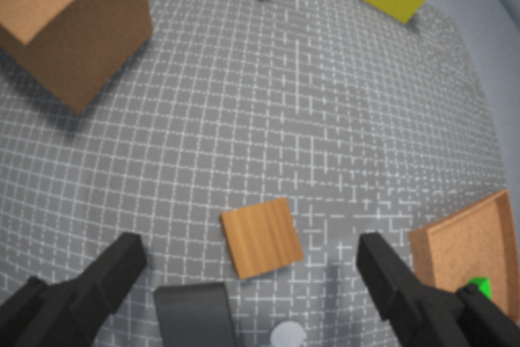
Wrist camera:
Question: How far is the tray at column 473, row 251 laterally from where the fingertips are?
1) 17.5 centimetres to the left 2) 17.5 centimetres to the right
Answer: 2

Question: How far is the box at column 65, row 10 laterally from where the fingertips are?
1) 7.8 centimetres to the left 2) 7.8 centimetres to the right
Answer: 1

Question: How far is the cube at column 260, row 237 laterally from where the fingertips are? (Unit: cm)
Answer: 0.5 centimetres to the right

Question: How far is the block at column 198, row 335 laterally from where the fingertips are?
1) 2.2 centimetres to the right 2) 2.2 centimetres to the left
Answer: 2

Question: How far is the coin at column 287, row 335 laterally from where the fingertips are? (Unit: cm)
Answer: 1.8 centimetres to the right

Question: How far is pixel column 275, row 163 laterally from where the fingertips are? (Unit: cm)
Answer: 1.3 centimetres to the right

